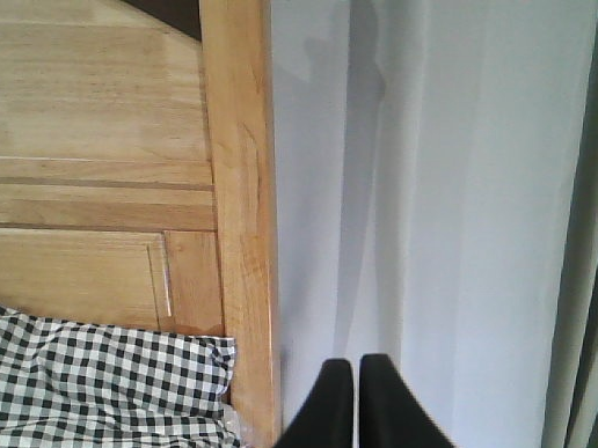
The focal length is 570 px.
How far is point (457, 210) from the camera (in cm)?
83.4
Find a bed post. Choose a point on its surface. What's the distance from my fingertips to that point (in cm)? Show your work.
Where the fingertips would meet: at (355, 396), depth ≈ 12.0 cm
Bed post: at (235, 26), depth ≈ 57.2 cm
Forward = object depth - fingertip depth = 57.2 - 12.0 = 45.2 cm
Right of the fingertips ≈ -11.7 cm
Down from the fingertips ≈ -25.5 cm
Total distance = sqrt(forward^2 + right^2 + down^2) = sqrt(45.2^2 + (-11.7)^2 + (-25.5)^2) = 53.2 cm
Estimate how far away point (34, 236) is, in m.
0.696
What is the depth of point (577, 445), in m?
1.081
